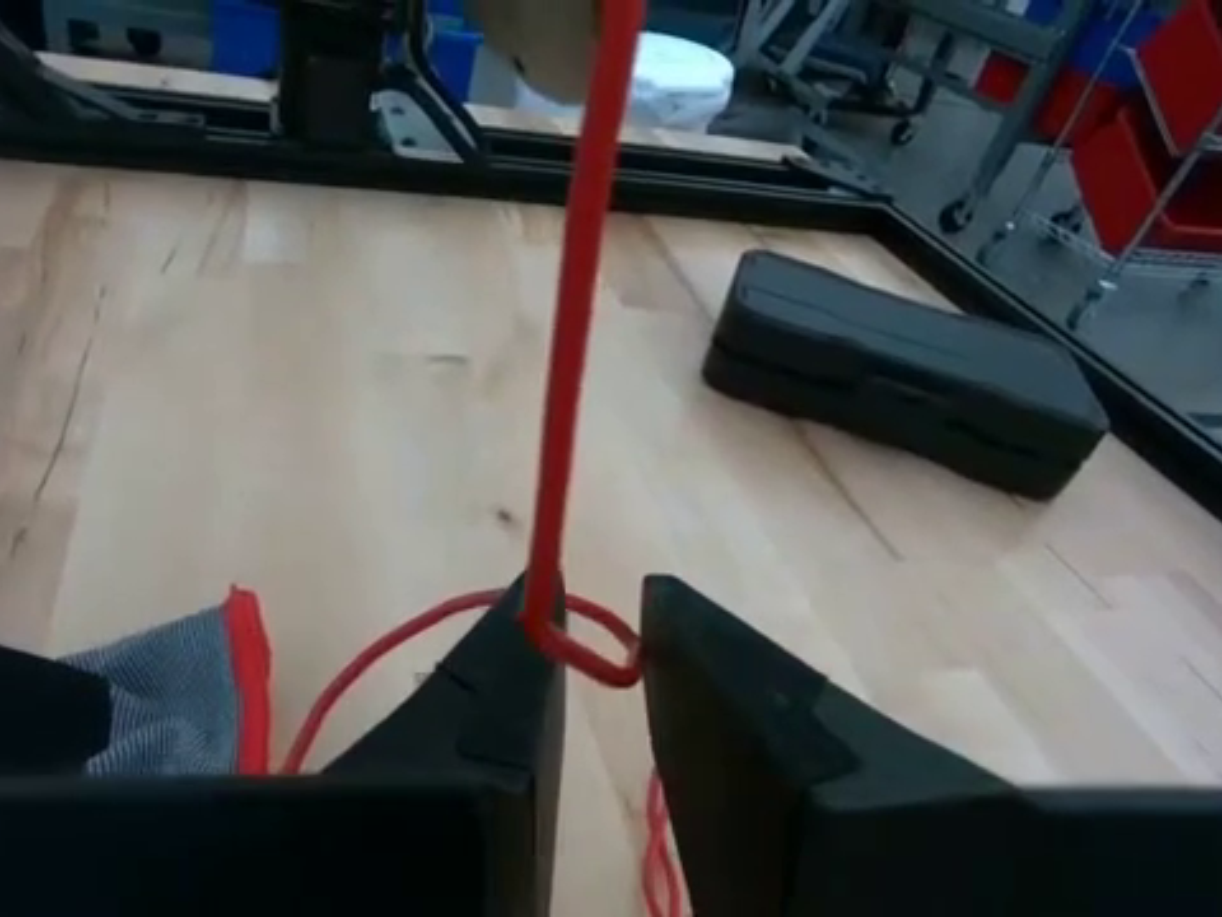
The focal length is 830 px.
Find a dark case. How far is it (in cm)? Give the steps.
Location: (927, 380)
Opposite edges: (723, 313), (1099, 439)
Size in pixels = sqrt((1099 - 723)^2 + (439 - 313)^2) = 397 px
Real size: about 15.4 cm
Depth = focal length * real size / size in pixels = 830 * 15.4 / 397 = 32.2 cm
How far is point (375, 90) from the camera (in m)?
0.44
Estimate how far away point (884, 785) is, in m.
0.06
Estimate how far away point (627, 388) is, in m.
0.35
